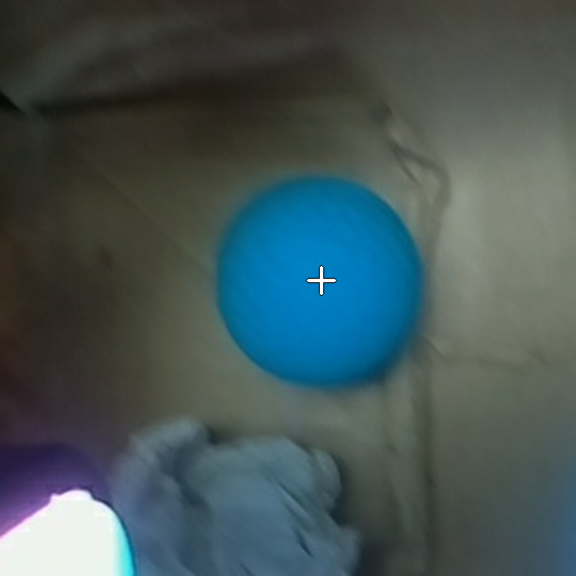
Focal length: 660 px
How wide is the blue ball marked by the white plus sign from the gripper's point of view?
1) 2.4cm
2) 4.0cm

2) 4.0cm

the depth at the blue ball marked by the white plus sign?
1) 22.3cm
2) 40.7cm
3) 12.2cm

3) 12.2cm

